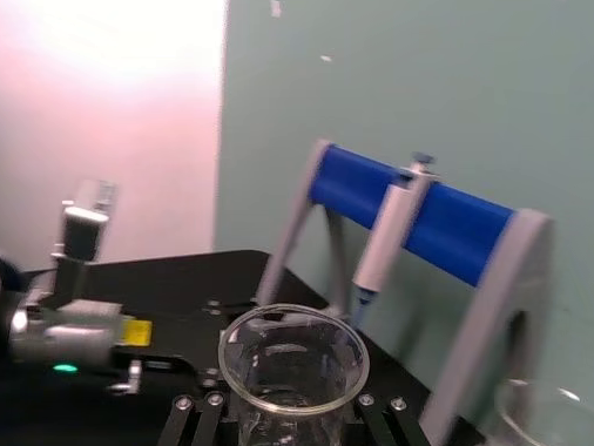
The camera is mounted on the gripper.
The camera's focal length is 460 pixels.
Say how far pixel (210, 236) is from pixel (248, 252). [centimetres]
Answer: About 32.1 cm.
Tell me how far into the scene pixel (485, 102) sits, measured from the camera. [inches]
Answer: About 19.2 in.
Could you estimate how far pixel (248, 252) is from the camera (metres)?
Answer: About 0.886 m.
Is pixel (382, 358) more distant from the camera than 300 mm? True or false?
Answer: True.
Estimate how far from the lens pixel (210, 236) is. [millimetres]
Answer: About 1179 mm.
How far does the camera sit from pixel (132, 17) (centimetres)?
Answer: About 90.6 cm.
